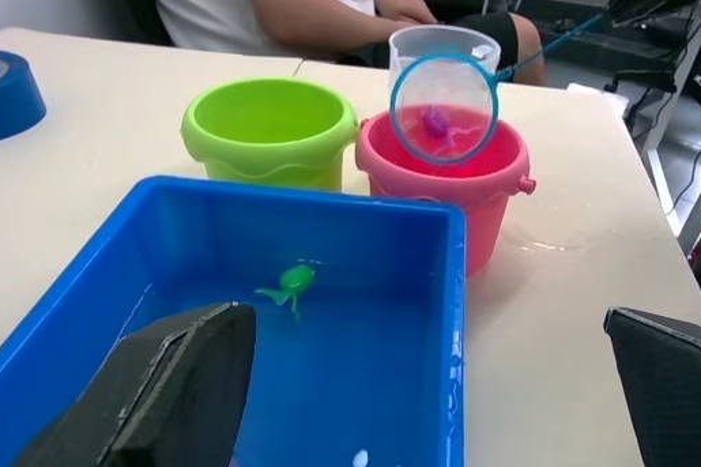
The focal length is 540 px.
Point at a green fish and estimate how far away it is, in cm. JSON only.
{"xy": [297, 279], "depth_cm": 33.0}
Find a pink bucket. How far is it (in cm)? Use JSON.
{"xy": [481, 184], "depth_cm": 31.8}
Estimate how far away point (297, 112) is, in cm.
41.1
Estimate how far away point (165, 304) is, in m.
0.326
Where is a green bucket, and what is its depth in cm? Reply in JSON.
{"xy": [263, 131], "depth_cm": 41.1}
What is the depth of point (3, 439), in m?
0.216
